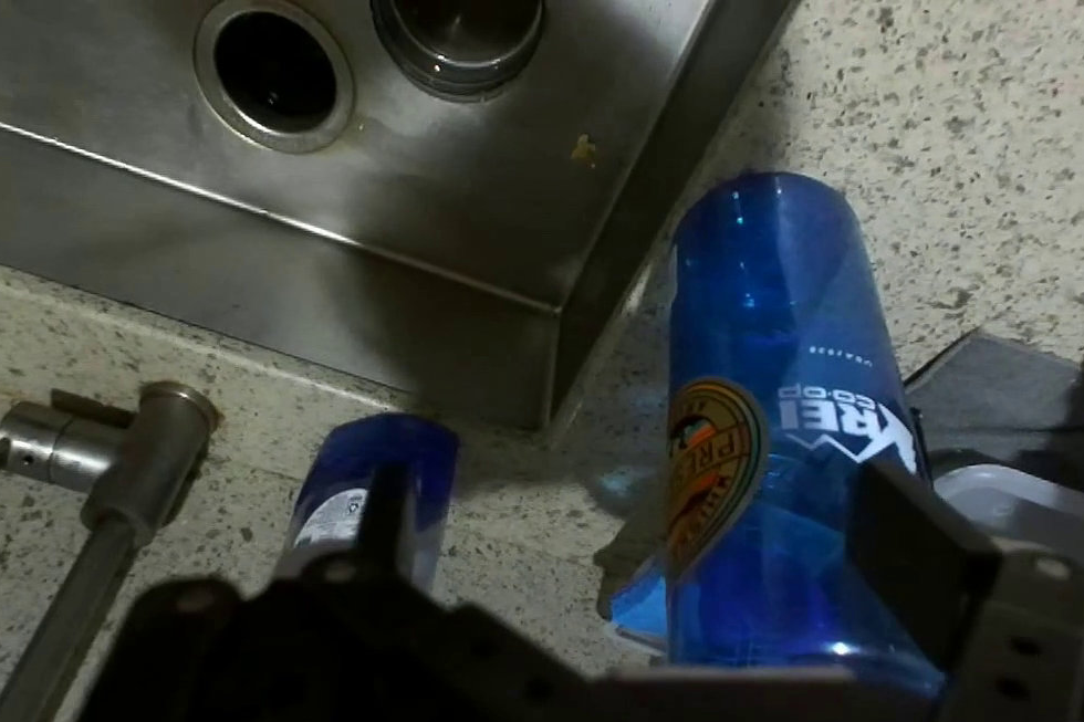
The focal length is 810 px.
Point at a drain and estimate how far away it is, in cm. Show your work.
Location: (272, 64)
Edge pixels: (197, 76), (351, 76)
Size in pixels = 351 - 197 = 154 px
Real size ~ 11.3 cm
Distance from the camera = focal length * real size / size in pixels = 810 * 11.3 / 154 = 59.4 cm
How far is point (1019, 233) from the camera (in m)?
0.394
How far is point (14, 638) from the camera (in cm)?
51.4
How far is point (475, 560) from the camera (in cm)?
64.4
